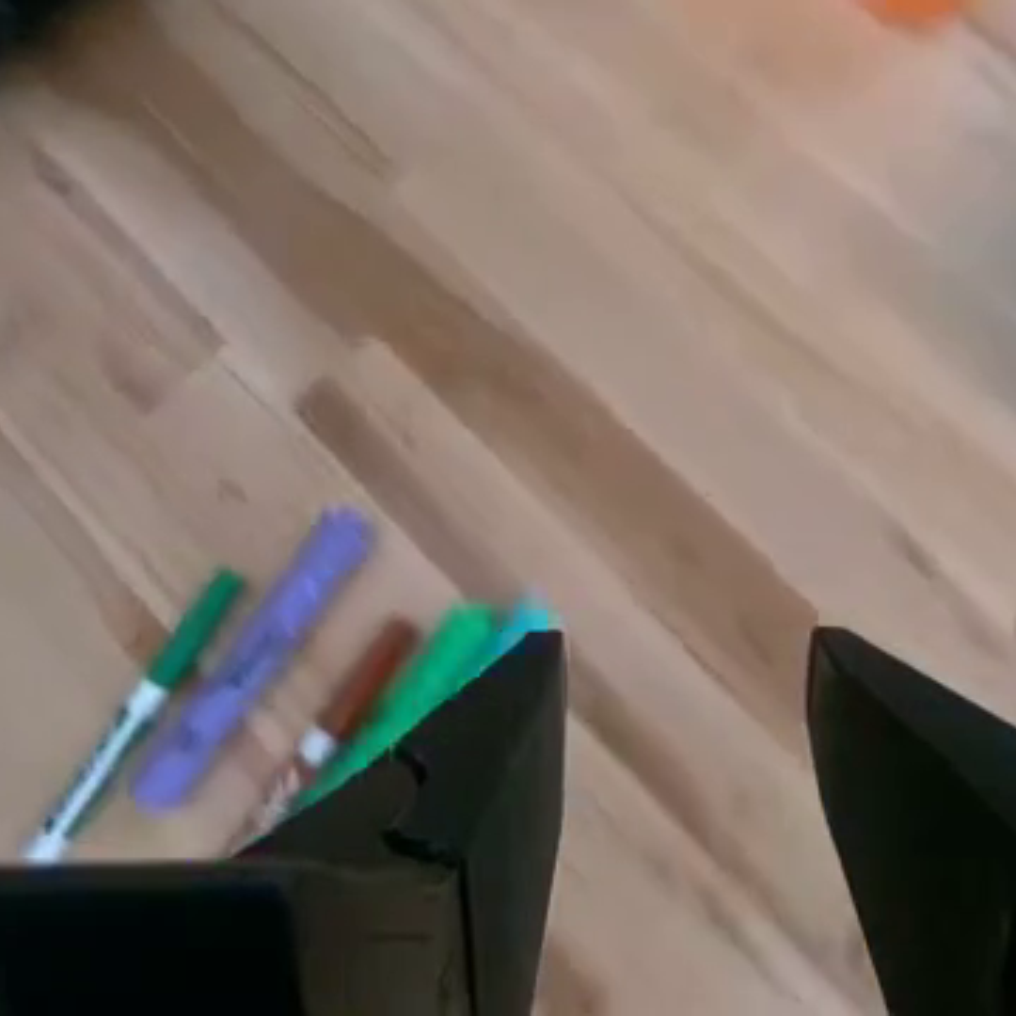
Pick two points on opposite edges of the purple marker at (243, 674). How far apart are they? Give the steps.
Actual span ≈ 12.6 cm
Endpoints: (147, 809), (359, 513)
Apparent span = √((359 − 147)² + (809 − 513)²) = 364 px
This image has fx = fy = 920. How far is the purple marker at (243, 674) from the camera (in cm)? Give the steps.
Depth = focal length × actual span / apparent span = 920 × 12.6 / 364 = 31.8 cm
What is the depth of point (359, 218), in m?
0.375
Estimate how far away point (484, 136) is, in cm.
38.0
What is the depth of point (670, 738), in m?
0.323
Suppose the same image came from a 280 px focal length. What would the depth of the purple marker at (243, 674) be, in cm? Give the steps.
Depth = focal length × actual span / apparent span = 280 × 12.6 / 364 = 9.7 cm
